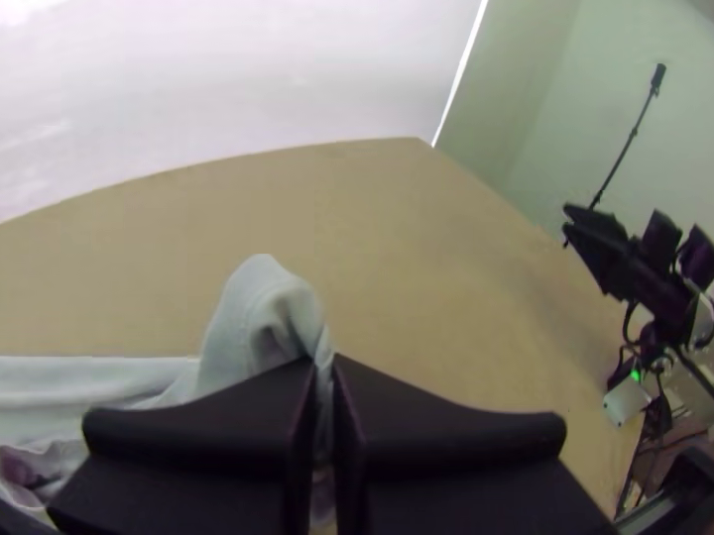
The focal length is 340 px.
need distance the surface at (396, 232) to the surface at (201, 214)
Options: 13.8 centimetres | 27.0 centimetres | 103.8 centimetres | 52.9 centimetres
27.0 centimetres
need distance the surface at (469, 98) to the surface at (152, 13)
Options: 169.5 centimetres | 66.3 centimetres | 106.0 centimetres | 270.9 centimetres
106.0 centimetres
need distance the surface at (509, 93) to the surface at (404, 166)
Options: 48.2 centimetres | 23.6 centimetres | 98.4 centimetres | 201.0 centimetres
98.4 centimetres
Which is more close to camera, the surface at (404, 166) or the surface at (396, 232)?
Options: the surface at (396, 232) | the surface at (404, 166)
the surface at (396, 232)
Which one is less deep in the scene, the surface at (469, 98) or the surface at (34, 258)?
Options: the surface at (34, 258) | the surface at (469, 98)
the surface at (34, 258)
